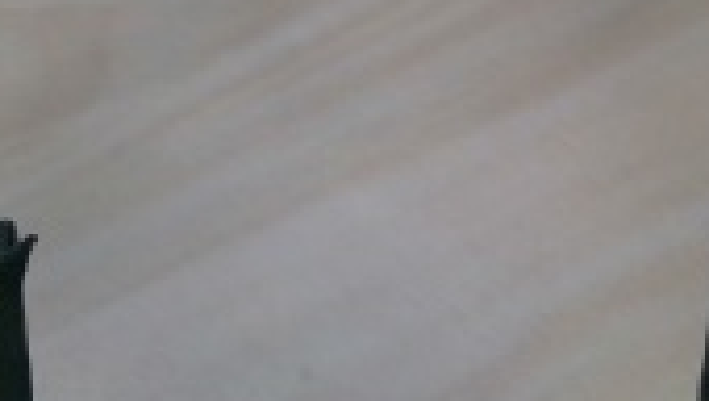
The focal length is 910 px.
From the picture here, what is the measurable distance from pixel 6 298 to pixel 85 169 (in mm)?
91

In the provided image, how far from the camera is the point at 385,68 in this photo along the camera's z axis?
0.658 feet

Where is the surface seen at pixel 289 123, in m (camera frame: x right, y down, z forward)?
(-0.014, -0.016, 0.189)

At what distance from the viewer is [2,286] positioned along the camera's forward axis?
0.283ft

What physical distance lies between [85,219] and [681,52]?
0.142m

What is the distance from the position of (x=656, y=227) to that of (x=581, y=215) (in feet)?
0.052

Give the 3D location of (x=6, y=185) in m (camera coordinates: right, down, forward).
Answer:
(-0.068, -0.003, 0.170)

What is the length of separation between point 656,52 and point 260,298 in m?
0.114

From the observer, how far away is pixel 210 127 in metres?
0.185

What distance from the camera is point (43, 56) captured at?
0.612 feet

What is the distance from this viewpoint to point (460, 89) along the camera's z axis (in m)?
0.202

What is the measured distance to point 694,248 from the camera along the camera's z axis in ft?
0.628

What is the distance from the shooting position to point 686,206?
0.644 feet

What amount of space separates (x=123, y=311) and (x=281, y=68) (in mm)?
65

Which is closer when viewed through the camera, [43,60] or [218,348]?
[218,348]

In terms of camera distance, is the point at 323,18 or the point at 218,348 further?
the point at 323,18

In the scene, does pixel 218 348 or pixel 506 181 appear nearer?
pixel 218 348

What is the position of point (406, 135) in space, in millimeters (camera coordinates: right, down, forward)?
(10, -14, 193)

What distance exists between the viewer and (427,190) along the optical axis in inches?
7.35

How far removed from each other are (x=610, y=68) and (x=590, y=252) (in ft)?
0.161

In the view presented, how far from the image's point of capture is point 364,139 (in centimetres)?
19.0
